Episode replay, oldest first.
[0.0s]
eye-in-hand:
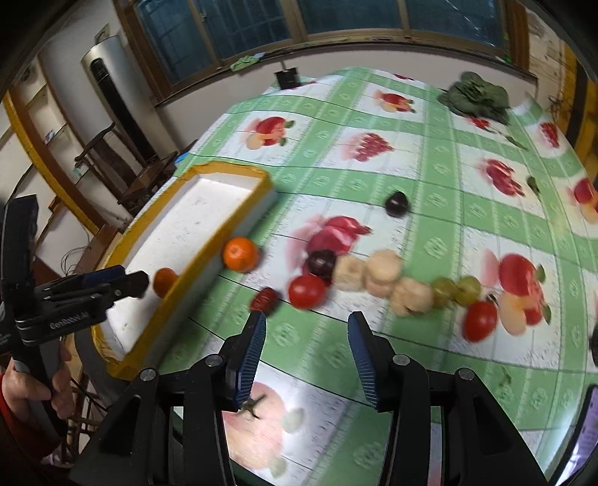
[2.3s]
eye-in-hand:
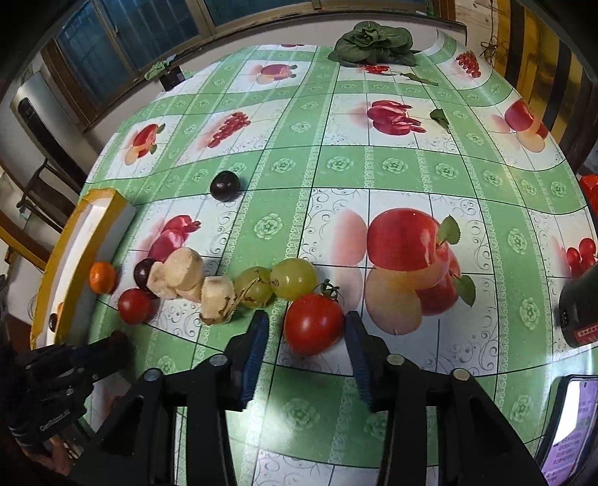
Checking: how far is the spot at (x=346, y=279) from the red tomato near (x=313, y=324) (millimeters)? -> My estimate is 48 millimeters.
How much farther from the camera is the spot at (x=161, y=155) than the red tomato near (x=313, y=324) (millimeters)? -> About 184 millimeters.
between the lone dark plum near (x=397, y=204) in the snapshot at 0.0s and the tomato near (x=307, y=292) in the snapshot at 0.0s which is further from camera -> The lone dark plum, I'd say.
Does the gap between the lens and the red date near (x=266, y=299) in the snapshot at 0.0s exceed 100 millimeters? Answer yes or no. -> Yes
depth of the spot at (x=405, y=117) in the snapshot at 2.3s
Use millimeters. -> Looks like 213 millimeters.
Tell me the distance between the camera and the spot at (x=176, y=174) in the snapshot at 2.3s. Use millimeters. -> Its depth is about 246 millimeters.
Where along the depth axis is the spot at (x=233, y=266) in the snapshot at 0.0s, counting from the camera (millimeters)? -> The depth is 222 millimeters.
